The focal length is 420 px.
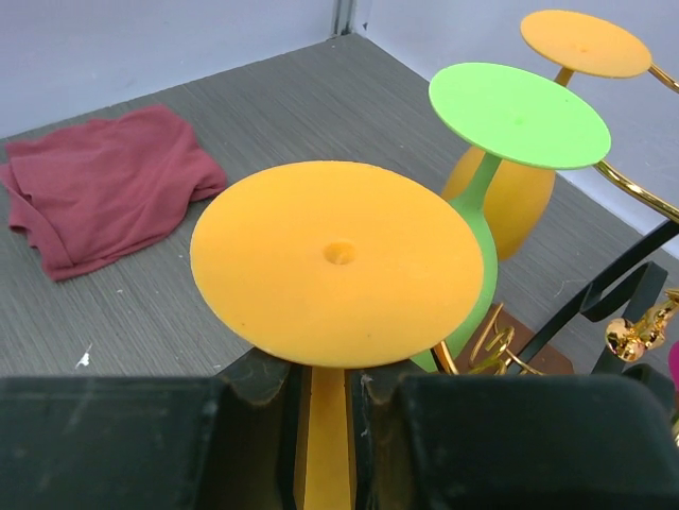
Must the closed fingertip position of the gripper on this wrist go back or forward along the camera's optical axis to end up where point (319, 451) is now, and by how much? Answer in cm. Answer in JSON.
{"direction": "back", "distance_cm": 3.4}

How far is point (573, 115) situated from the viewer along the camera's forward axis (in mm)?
170

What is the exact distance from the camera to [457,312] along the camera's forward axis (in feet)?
0.319

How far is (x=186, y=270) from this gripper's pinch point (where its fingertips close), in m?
0.306

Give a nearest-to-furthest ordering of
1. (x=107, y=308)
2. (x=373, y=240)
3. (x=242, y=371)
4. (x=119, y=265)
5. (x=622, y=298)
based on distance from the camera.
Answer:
(x=242, y=371) → (x=373, y=240) → (x=622, y=298) → (x=107, y=308) → (x=119, y=265)

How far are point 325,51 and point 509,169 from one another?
0.523 m

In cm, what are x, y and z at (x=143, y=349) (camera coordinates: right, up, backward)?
(-16.8, -7.9, -36.7)

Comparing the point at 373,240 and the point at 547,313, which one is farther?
the point at 547,313

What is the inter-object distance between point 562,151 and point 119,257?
1.305 ft

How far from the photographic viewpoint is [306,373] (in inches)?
3.74

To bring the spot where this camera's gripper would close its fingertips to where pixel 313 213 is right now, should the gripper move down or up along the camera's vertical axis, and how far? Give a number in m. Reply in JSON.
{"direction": "up", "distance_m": 0.030}

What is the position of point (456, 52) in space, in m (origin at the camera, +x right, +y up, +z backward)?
(0.191, 0.321, -0.641)

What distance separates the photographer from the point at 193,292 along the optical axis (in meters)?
0.405

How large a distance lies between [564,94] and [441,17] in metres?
0.547

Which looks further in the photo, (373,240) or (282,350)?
(373,240)

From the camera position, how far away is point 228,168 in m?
0.508

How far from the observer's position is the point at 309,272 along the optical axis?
9.9 cm

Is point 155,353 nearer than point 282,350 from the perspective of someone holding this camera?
No

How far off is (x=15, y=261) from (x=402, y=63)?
2.047 feet

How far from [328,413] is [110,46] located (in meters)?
0.630

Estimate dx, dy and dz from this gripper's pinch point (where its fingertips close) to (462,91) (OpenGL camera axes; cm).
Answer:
(5.5, 8.7, -2.2)

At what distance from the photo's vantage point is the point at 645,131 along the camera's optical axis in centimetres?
50.0

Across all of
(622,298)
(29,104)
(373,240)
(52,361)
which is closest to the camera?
(373,240)

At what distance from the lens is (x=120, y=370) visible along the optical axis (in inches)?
13.91

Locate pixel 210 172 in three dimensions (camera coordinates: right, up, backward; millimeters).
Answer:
(-137, 97, -462)

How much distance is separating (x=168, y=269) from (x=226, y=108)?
0.270 m

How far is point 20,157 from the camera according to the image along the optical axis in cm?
43.8
